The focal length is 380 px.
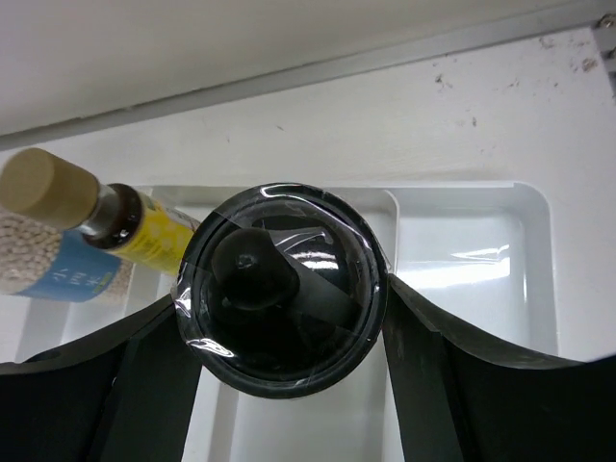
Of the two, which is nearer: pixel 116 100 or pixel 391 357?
pixel 391 357

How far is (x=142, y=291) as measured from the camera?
0.943ft

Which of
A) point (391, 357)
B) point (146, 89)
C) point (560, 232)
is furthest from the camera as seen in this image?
point (146, 89)

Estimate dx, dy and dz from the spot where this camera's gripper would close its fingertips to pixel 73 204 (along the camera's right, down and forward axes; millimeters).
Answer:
(-96, -32, 12)

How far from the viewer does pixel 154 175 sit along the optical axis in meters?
0.34

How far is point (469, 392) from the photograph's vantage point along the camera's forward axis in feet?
0.21

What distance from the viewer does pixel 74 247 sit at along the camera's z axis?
8.85 inches

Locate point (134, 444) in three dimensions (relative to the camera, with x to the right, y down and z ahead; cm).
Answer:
(-3.7, 4.5, 8.0)

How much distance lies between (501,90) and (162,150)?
28.5 cm

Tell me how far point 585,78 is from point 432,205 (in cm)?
15.3

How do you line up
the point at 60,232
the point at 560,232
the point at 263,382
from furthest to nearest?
the point at 560,232 → the point at 60,232 → the point at 263,382

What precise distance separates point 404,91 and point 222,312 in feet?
0.85

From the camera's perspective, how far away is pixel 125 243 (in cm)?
19.6

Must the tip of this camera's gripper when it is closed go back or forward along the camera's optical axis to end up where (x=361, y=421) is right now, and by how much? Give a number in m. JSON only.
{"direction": "forward", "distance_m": 0.092}

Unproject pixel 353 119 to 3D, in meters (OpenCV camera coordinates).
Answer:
(0.035, -0.092, 0.307)

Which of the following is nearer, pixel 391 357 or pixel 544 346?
pixel 391 357

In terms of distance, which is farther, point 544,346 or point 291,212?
point 544,346

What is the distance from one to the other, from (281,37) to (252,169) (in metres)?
0.11

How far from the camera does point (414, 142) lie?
0.29m

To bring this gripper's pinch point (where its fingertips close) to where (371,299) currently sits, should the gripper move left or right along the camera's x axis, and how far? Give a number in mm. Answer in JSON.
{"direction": "right", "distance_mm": 24}

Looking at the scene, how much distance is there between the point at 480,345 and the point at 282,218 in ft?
0.22

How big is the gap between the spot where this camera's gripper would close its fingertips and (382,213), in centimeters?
14.0

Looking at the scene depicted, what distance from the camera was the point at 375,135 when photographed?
29.8cm

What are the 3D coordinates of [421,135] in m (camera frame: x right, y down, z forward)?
(0.085, -0.075, 0.290)

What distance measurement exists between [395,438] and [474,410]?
0.20 meters

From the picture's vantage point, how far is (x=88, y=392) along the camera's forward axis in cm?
6.4

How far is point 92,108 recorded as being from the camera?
14.85 inches
